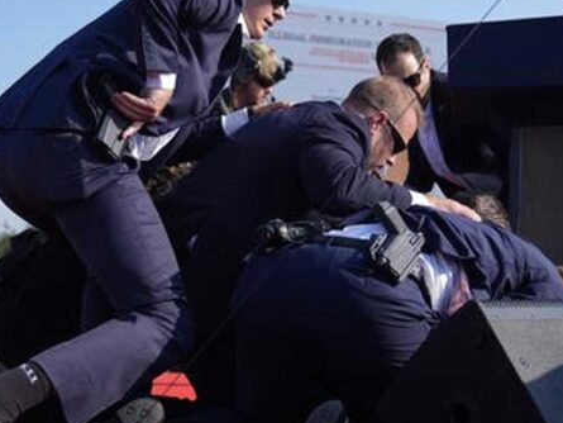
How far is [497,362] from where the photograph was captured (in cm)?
242

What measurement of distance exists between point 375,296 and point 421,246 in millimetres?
172

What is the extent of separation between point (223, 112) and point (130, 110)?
4.22 feet

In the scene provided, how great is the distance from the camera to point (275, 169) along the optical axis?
3338 millimetres

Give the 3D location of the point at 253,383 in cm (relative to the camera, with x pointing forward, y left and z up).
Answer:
(304, 6, -40)

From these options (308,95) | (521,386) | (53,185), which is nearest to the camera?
(521,386)

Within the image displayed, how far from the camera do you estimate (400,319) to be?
2793 millimetres

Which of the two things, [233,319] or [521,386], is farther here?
[233,319]

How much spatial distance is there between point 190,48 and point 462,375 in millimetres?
986

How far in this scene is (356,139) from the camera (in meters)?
3.34

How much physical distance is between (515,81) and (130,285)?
1664 mm

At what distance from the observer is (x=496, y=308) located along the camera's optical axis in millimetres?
2486

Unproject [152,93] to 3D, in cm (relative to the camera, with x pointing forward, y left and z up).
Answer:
(283, 28, 26)

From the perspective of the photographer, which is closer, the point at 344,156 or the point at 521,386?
the point at 521,386

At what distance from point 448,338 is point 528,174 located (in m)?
1.99

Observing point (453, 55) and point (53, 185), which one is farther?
point (453, 55)

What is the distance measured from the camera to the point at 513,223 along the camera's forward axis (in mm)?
4374

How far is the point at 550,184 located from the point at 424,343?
1.95 metres

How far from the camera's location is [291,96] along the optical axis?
375 inches

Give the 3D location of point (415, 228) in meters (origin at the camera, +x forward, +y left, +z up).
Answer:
(2.91, -0.30, -0.04)

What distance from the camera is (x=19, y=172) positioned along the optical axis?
9.38 ft

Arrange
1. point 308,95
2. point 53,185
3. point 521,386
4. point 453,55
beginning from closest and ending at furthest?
point 521,386 → point 53,185 → point 453,55 → point 308,95

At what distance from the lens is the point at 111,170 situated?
2855mm
